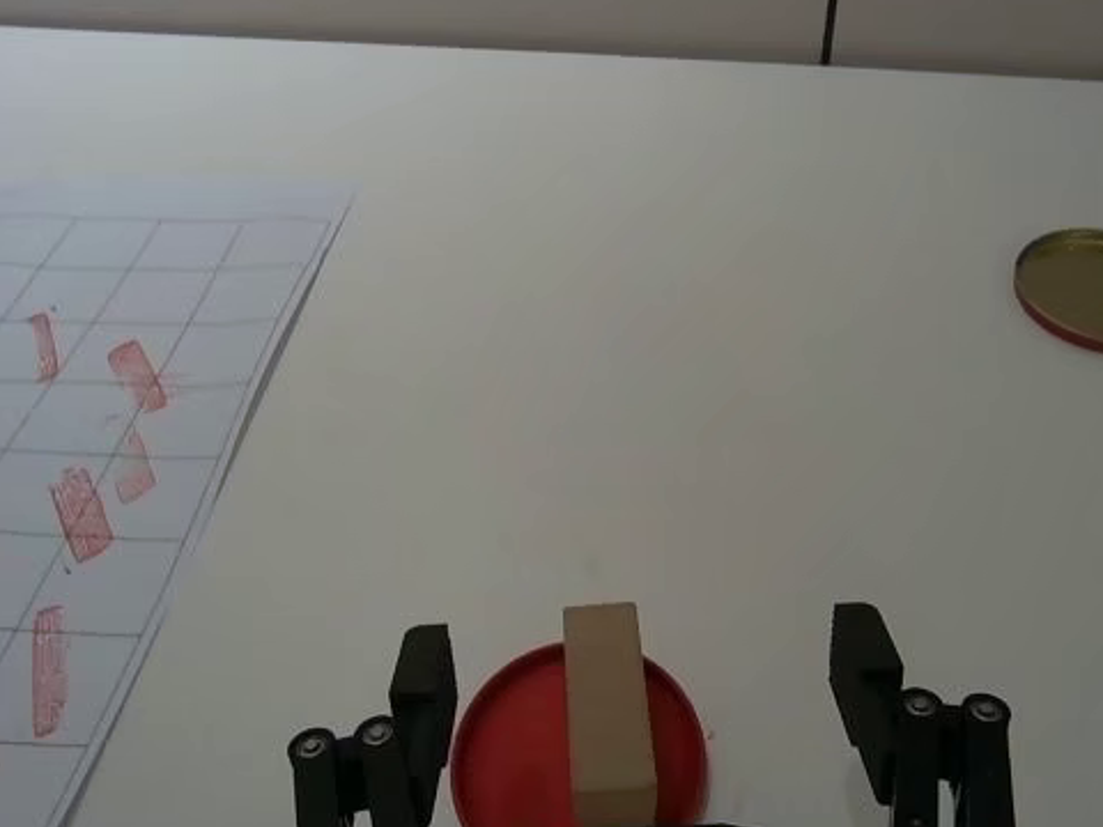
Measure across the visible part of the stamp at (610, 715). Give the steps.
Actual span ≈ 1.8 cm
Opposite edges: (569, 718), (649, 714)
Span in the image = √((649 − 569)² + (718 − 714)²) = 80 px
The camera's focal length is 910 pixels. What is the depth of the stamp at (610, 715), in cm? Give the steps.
Depth = focal length × actual span ÷ span in the image = 910 × 1.8 ÷ 80 = 20.5 cm
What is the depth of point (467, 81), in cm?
44.7
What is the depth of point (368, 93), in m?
0.445
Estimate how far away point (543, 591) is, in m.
0.272
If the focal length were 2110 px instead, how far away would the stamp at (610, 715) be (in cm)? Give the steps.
Depth = focal length × actual span ÷ span in the image = 2110 × 1.8 ÷ 80 = 47.5 cm
